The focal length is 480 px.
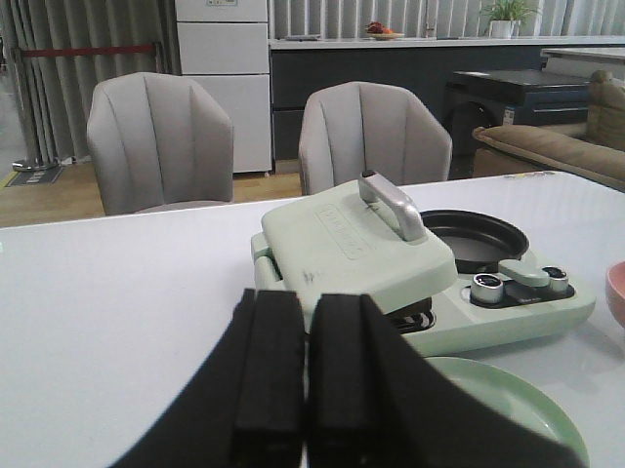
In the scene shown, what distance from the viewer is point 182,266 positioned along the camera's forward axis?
0.721 m

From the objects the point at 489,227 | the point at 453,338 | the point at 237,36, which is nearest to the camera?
the point at 453,338

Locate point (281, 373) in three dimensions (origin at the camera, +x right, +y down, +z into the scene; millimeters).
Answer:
(-6, 28, 84)

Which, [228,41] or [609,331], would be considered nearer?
[609,331]

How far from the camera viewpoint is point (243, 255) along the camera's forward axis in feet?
2.477

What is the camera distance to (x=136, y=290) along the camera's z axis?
0.662m

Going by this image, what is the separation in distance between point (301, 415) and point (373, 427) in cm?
1.2

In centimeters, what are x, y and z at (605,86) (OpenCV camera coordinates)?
(107.8, -46.5, 178.0)

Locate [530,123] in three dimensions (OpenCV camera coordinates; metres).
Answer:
(0.949, -0.389, 2.107)

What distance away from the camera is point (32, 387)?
0.487 metres

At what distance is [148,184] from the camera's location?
5.664ft

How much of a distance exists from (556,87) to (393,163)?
105.1 cm

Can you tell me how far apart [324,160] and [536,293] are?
961 millimetres

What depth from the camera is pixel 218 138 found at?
1719 millimetres

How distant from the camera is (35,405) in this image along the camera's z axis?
18.35 inches

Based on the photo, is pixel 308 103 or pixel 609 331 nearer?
pixel 609 331

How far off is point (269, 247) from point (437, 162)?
0.997 m

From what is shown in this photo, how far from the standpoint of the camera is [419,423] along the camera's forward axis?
65 millimetres

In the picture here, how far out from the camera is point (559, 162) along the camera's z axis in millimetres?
1643

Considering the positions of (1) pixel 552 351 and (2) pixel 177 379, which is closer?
(2) pixel 177 379

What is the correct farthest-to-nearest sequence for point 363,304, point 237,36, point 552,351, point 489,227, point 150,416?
point 237,36
point 489,227
point 552,351
point 150,416
point 363,304

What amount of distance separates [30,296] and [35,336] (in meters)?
0.102

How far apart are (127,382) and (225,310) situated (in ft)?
0.496
